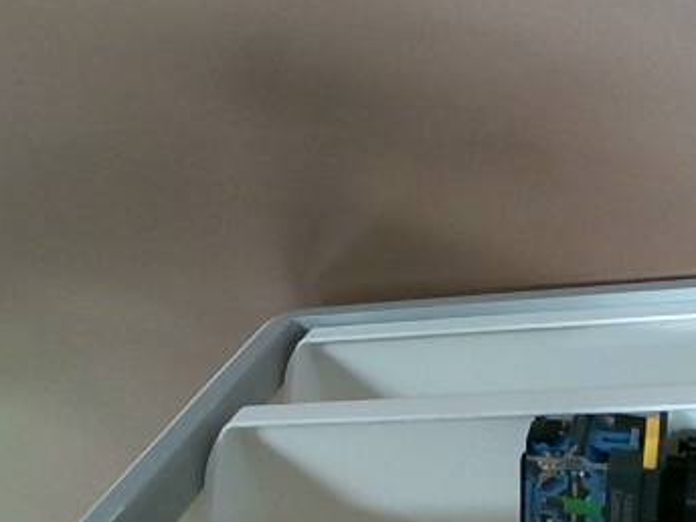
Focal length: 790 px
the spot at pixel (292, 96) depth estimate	0.32 metres
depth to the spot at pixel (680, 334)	0.27 metres
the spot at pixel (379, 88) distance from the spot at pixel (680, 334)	0.15 metres
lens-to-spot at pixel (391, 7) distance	0.29 metres
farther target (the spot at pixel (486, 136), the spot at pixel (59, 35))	the spot at pixel (59, 35)
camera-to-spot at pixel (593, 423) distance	0.22 metres
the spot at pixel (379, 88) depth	0.31 metres
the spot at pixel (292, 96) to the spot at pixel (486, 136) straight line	0.08 metres
